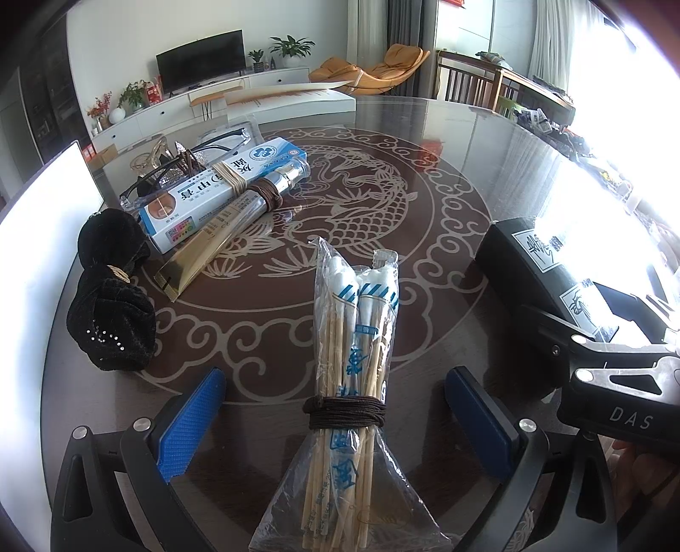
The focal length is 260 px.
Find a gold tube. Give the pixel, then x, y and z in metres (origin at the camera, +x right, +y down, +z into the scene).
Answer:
(221, 229), at (-0.075, -0.045, 0.162)

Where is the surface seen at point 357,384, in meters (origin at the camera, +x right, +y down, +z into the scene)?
(0.009, 0.031, 0.090)

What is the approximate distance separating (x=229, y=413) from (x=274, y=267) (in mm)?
91

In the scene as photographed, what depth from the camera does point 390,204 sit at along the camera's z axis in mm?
199

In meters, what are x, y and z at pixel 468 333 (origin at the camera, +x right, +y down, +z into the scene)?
(0.076, 0.021, 0.133)

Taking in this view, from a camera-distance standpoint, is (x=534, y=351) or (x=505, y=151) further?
(x=505, y=151)

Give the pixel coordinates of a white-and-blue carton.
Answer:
(212, 191)

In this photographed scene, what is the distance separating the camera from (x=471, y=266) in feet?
0.530

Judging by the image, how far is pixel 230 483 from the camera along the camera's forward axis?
0.295ft

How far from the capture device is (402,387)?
11.8 centimetres

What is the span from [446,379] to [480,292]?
0.066 metres

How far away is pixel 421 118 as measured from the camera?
364mm

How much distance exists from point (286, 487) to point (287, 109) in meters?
0.448

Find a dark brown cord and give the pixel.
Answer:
(344,414)

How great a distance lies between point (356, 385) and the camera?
0.294 feet

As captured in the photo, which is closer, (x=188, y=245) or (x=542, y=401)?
(x=542, y=401)

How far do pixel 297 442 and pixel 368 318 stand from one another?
6.4cm

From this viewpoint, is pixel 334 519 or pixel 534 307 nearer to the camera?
pixel 334 519

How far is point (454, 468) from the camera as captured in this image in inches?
3.65

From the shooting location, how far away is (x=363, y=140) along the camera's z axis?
0.281 meters
